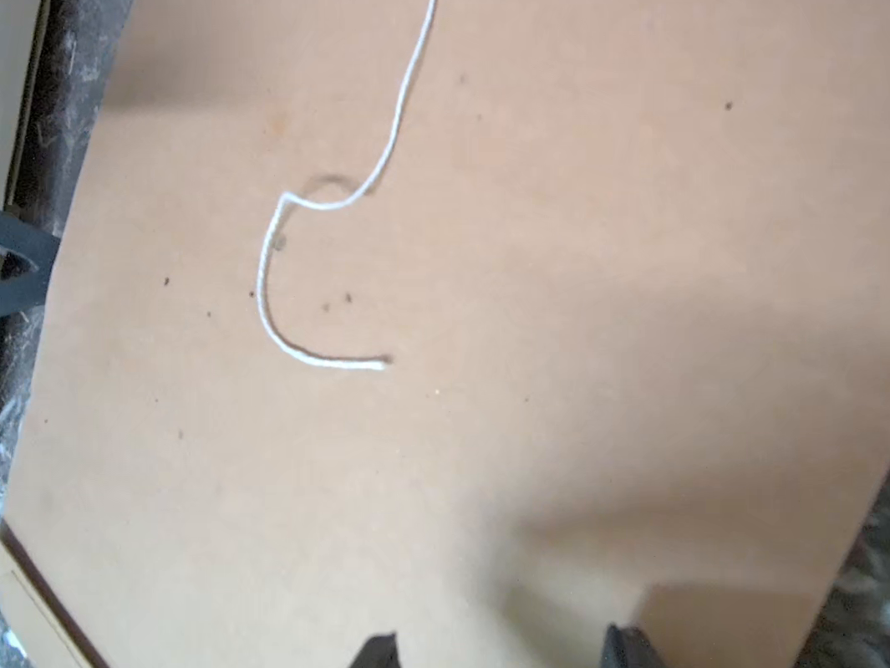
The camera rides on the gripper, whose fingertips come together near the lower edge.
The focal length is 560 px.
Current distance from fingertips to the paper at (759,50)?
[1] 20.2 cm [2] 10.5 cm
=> 2
